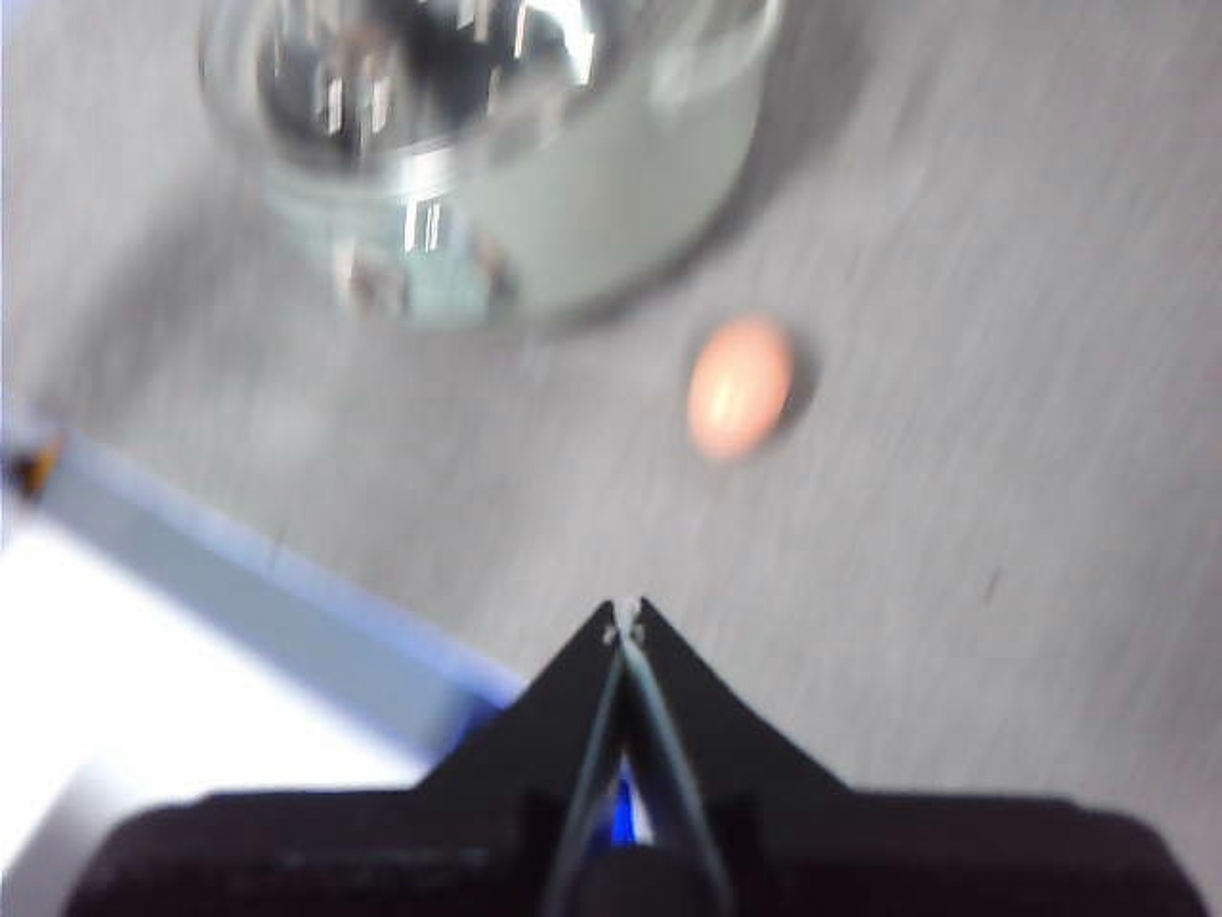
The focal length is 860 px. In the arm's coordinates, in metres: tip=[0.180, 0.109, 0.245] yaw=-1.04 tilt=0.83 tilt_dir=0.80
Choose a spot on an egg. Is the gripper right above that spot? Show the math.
Egg: at (745, 367)
Where the gripper would land: (783, 757)
Error right in the image: about -0.002 m
Error up in the image: about 0.157 m
Image right, in the arm's axes = (cos(yaw), sin(yaw)) = (cos(-1.04), sin(-1.04)) = (0.506, -0.862)
Image up, in the arm's axes = (-sin(yaw), cos(yaw)) = (0.862, 0.506)
Move = error right * image right + error up * image up = -0.002 * (0.506, -0.862) + 0.157 * (0.862, 0.506) = (0.134, 0.081) m
New position = tip + move = (0.180, 0.109) + (0.134, 0.081) = (0.314, 0.190) m
Distance to move = sqrt(0.134^2 + 0.081^2) = 0.157 m
Lined up (within 0.02 m)? 0.157 >= 0.02, so no
